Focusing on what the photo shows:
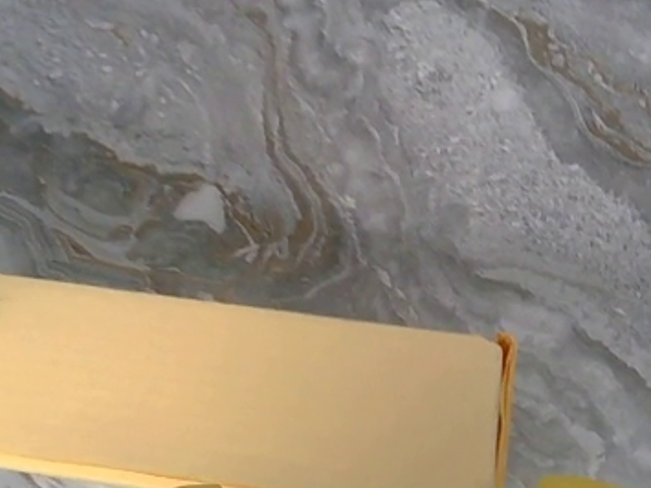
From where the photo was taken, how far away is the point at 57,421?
0.150 metres

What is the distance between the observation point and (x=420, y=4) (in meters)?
0.306

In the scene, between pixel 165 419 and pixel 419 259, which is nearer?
pixel 165 419

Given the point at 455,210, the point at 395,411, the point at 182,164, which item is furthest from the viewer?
the point at 182,164

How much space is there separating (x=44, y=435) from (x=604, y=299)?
188 millimetres

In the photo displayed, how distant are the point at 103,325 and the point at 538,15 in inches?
8.86

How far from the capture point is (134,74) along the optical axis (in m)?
0.312

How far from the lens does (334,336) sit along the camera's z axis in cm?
15.2

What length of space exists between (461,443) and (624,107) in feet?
0.620

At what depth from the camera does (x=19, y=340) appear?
0.523 feet

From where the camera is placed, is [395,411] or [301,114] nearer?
[395,411]

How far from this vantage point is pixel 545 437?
0.778ft

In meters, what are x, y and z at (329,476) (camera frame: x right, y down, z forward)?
(0.001, 0.045, 0.139)

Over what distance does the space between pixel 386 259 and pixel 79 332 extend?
0.437 feet

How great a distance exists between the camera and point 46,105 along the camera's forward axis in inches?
12.33

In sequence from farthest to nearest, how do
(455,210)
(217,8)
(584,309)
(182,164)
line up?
(217,8)
(182,164)
(455,210)
(584,309)

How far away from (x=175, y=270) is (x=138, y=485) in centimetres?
13.9

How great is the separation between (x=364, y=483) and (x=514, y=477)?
0.381 feet

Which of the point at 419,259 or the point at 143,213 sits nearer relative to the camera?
the point at 419,259

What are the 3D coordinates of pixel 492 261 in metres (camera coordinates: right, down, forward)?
(0.062, 0.006, 0.261)

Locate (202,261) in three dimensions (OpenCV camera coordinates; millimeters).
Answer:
(-46, 7, 277)

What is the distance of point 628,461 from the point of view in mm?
230

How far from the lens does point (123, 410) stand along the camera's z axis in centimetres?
14.9
